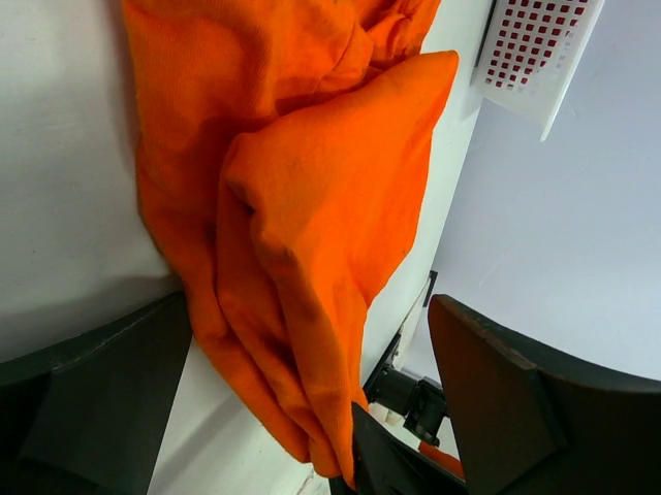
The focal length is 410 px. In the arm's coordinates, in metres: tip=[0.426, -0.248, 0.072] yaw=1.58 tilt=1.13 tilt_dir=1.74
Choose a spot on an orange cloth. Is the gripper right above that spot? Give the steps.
Orange cloth: at (281, 208)
Where the gripper would land: (225, 267)
Gap right in the picture: about -0.009 m (measured in the arm's xy plane; from this camera angle, the point appears right of the landing spot)
Gap up in the picture: about 0.044 m
Picture right, in the arm's axes = (cos(yaw), sin(yaw)) = (cos(1.58), sin(1.58)) = (-0.009, 1.000)
Picture up, in the arm's axes = (-sin(yaw), cos(yaw)) = (-1.000, -0.009)
Move = gap right * picture right + gap up * picture up = -0.009 * (-0.009, 1.000) + 0.044 * (-1.000, -0.009) = (-0.044, -0.009) m
Goal = tip + move = (0.426, -0.248) + (-0.044, -0.009) = (0.382, -0.257) m
Length of the move = sqrt((-0.044)^2 + (-0.009)^2) = 0.045 m
Lined up (within 0.02 m)? 0.045 >= 0.02, so no
